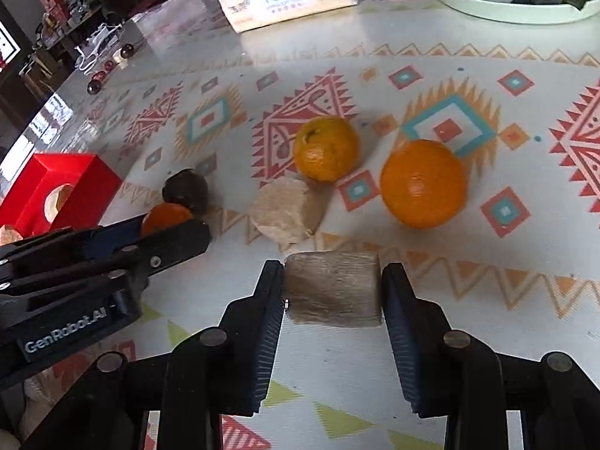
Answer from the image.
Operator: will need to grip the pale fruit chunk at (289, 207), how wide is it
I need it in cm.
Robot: 3.3 cm
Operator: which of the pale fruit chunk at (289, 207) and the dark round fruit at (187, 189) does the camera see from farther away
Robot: The dark round fruit
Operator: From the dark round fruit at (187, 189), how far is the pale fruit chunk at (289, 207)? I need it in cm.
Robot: 7.4 cm
